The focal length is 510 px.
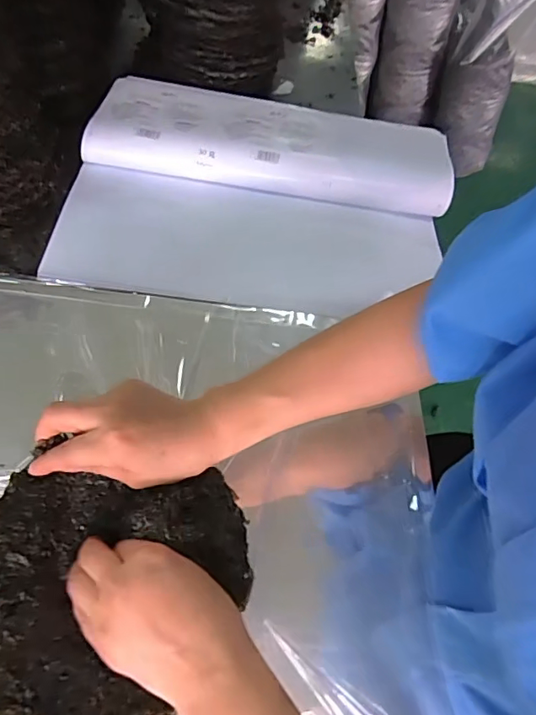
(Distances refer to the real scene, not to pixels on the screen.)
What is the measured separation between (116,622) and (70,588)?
0.055 meters

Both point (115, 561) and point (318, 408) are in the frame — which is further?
point (318, 408)

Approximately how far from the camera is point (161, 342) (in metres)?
0.525

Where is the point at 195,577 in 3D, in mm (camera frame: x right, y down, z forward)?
(-46, 133, 312)

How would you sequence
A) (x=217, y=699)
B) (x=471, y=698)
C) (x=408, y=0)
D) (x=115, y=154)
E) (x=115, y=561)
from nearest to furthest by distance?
(x=217, y=699), (x=115, y=561), (x=471, y=698), (x=115, y=154), (x=408, y=0)

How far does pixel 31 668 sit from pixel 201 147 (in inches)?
23.30

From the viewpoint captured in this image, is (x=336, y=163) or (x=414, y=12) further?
(x=414, y=12)

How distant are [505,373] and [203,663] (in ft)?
0.822

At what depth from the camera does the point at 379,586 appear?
21.47 inches

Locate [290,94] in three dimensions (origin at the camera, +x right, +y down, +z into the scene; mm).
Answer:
(32, -455, 879)

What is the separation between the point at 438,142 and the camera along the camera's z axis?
0.768 meters

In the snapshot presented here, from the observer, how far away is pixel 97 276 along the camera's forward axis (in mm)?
559

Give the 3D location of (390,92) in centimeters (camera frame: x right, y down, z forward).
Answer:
(42.5, -95.6, 186.6)

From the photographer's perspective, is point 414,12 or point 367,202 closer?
point 367,202

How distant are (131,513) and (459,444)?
0.378 meters

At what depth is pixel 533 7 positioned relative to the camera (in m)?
1.576

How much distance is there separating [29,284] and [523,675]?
51.1 cm

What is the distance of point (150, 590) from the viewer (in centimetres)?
29.8

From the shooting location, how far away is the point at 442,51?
1.763 meters

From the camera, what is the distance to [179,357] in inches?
20.57

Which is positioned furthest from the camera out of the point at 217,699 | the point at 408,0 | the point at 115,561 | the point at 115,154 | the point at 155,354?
the point at 408,0

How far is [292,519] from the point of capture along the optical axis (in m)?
0.602

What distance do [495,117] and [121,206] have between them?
1640 mm
